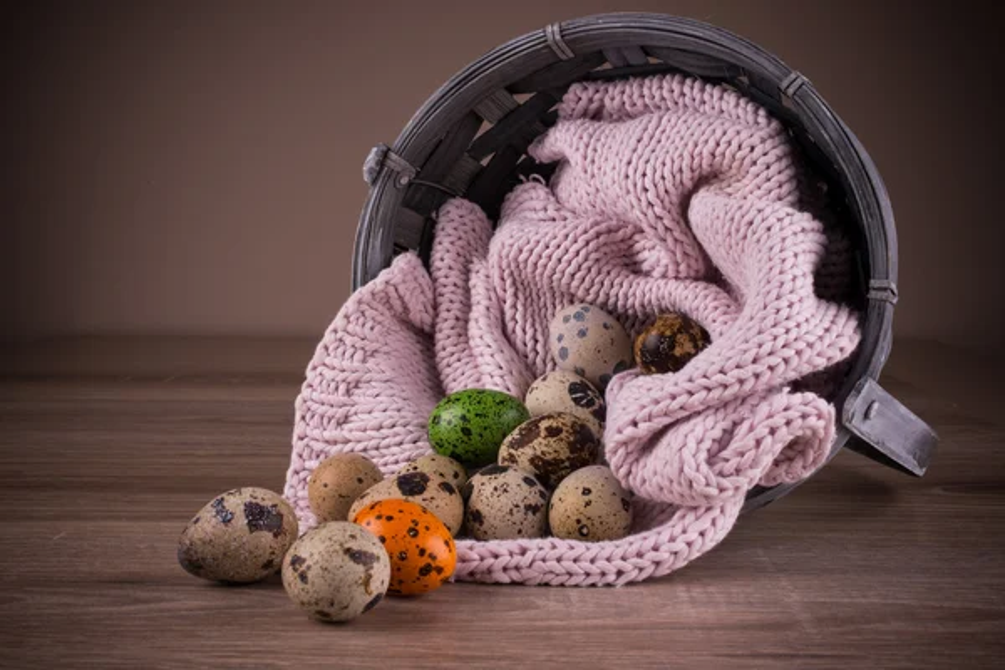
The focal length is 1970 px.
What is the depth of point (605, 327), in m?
0.632
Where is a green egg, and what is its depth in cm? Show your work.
Position in the image: (474, 424)
Opposite edges: (429, 443), (523, 406)
Span in the image = √((523 − 429)² + (443 − 406)²) = 101 px
True span ≈ 3.0 cm
Depth = focal length × true span / span in the image = 1970 × 3.0 / 101 = 58.5 cm
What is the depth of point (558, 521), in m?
0.552
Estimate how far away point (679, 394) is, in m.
0.548
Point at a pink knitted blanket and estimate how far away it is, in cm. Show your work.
Position in the image: (637, 262)
Opposite edges: (290, 468), (823, 226)
Span in the image = √((823 − 290)² + (468 − 226)²) = 585 px
True span ≈ 18.5 cm
Depth = focal length × true span / span in the image = 1970 × 18.5 / 585 = 62.3 cm
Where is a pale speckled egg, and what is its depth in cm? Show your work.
Position in the image: (238, 536)
Opposite edges: (178, 561), (295, 515)
Span in the image = √((295 − 178)² + (561 − 515)²) = 126 px
True span ≈ 3.4 cm
Depth = focal length × true span / span in the image = 1970 × 3.4 / 126 = 53.2 cm
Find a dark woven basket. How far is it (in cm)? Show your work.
Position in the image: (618, 49)
Opposite edges: (443, 89), (895, 285)
Span in the image = √((895 − 443)² + (285 − 89)²) = 493 px
True span ≈ 16.1 cm
Depth = focal length × true span / span in the image = 1970 × 16.1 / 493 = 64.3 cm
